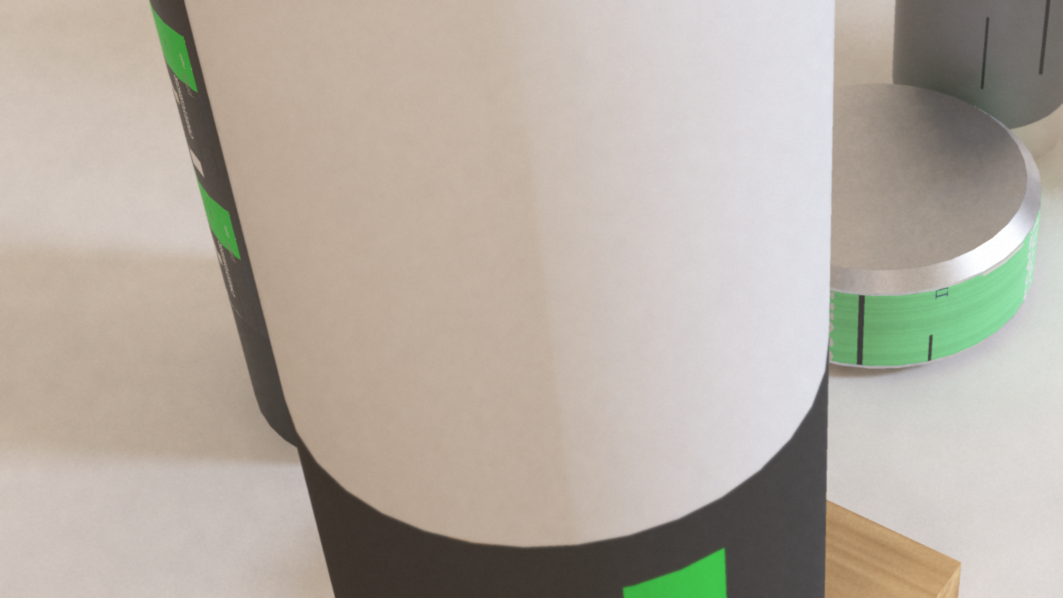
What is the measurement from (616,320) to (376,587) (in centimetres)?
7.8

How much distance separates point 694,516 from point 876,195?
24.5 centimetres

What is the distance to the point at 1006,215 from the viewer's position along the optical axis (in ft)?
1.672

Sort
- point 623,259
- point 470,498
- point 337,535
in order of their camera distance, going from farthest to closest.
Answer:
point 337,535
point 470,498
point 623,259

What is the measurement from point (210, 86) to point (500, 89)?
4.9cm

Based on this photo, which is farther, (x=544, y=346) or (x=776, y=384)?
(x=776, y=384)

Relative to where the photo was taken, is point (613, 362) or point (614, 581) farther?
point (614, 581)

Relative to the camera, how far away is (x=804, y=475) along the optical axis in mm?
312

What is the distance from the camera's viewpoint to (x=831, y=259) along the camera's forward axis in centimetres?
50.4

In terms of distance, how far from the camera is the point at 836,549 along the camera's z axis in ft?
1.440

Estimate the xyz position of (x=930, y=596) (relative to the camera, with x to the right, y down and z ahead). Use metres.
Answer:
(0.086, 0.064, 0.428)

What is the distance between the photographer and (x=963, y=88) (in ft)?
1.829

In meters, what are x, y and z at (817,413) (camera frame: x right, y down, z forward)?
(0.045, 0.018, 0.310)

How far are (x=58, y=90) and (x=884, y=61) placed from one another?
265mm

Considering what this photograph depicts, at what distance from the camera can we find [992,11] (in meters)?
0.538

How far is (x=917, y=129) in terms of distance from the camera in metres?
0.538

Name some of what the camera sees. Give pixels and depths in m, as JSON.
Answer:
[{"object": "can", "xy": [925, 226], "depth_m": 0.509}]

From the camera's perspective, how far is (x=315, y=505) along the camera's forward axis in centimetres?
32.1
